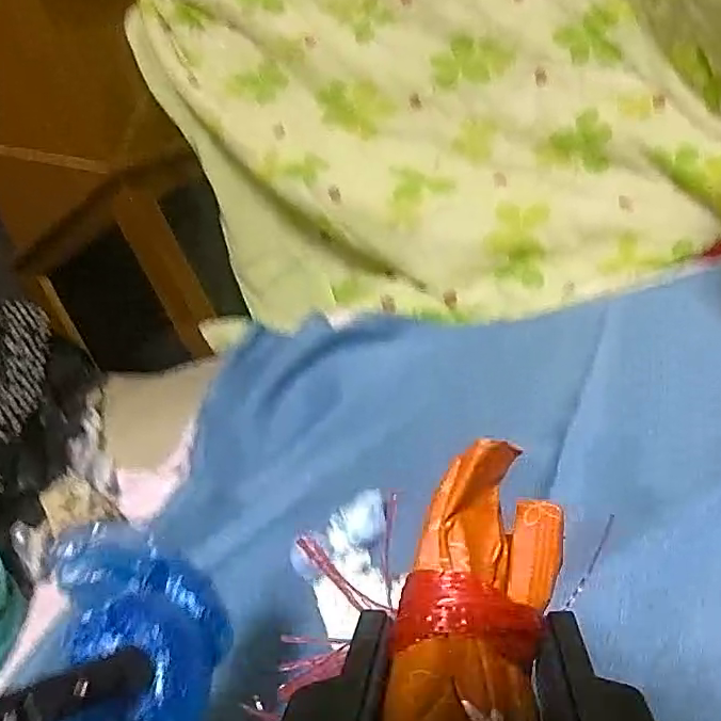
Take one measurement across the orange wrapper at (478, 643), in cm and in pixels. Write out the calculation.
Real size ≈ 2.7 cm
Edges: (388, 641), (540, 645)
Size in the image = sqrt((540 - 388)^2 + (645 - 641)^2) = 152 px
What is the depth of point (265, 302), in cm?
115.5
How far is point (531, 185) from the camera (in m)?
0.851
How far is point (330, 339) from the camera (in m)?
0.739
